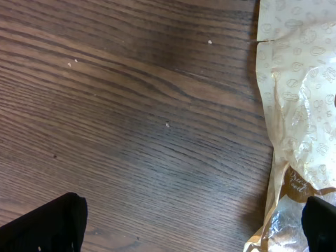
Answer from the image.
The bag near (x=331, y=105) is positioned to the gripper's right.
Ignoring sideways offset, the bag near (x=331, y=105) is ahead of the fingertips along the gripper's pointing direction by 40 mm.
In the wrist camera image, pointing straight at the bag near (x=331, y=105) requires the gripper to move up.
